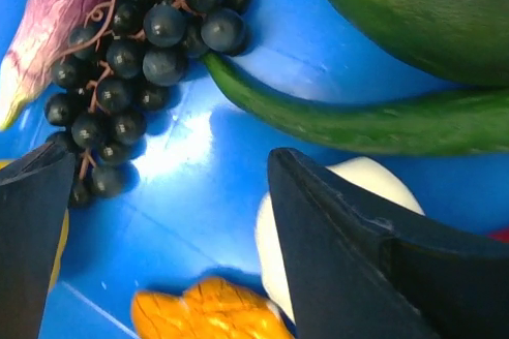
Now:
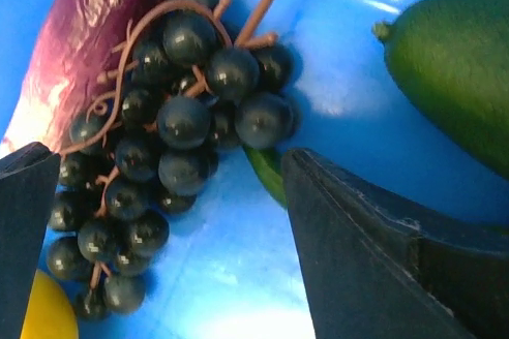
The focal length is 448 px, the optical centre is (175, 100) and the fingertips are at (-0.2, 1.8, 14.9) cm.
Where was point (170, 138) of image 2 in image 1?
[154, 37]
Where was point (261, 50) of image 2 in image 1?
out of view
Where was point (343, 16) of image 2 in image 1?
out of view
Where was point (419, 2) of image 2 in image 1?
out of view
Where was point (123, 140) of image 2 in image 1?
[113, 44]
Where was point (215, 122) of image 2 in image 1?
[187, 30]
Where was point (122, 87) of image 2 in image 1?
out of view
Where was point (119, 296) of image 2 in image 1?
[104, 182]
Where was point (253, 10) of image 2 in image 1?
out of view
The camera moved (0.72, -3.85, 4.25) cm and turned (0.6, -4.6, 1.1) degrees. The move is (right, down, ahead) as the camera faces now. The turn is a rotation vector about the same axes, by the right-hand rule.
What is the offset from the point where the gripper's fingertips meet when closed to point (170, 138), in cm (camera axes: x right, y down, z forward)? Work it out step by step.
Match in image 1: (154, 37)
Lens distortion: small
Without the rotation = (154, 37) rotated by (-0.6, 4.6, -1.1) degrees = (189, 42)
Disparity in y = 42 - 138 = -96 px
Pixels from centre = 42 - 100 = -58 px
Depth = (focal length × move down - pixels from centre × move ahead) / disparity = (448 × (-3.85) - (-58) × 4.25) / (-96) = (-1724.8 - (-246.5)) / (-96) = -1478.3 / (-96) = 15.4 cm
Right of the camera = (x - centre x) × depth / focal length = (170 - 175) × 15.4 / 448 = -0.2 cm
Down from the camera = (y - centre y) × depth / focal length = (138 - 100) × 15.4 / 448 = 1.3 cm
From the fingertips = (right, down, depth) - fingertips = (-0.2, 1.3, 15.4) - (-0.2, 1.8, 14.9) = (0.0, -0.5, 0.5) cm
Between the fingers? maybe
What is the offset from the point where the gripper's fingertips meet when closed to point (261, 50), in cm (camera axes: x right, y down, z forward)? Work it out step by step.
Match in image 1: out of view, so can't triangulate
Depth ≈ 16.4 cm
Right of the camera = (x - centre x) × depth / focal length = (261 - 175) × 16.4 / 448 = 3.1 cm
Down from the camera = (y - centre y) × depth / focal length = (50 - 100) × 16.4 / 448 = -1.8 cm
From the fingertips = (right, down, depth) - fingertips = (3.1, -1.8, 16.4) - (-0.2, 1.8, 14.9) = (3.3, -3.6, 1.5) cm
Between the fingers? no
